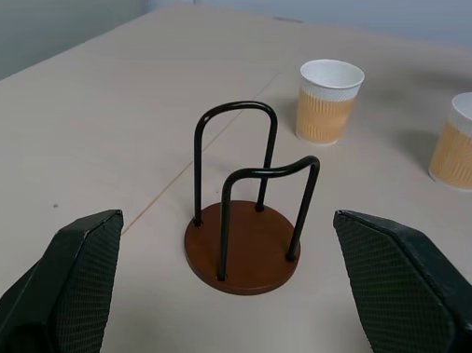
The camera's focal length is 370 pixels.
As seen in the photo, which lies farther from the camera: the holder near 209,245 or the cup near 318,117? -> The cup is further away.
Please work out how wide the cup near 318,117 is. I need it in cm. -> That'd be about 5.9 cm.
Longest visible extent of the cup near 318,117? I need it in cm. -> That's around 9.6 cm.
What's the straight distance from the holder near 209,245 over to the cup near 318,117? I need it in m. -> My estimate is 0.208 m.
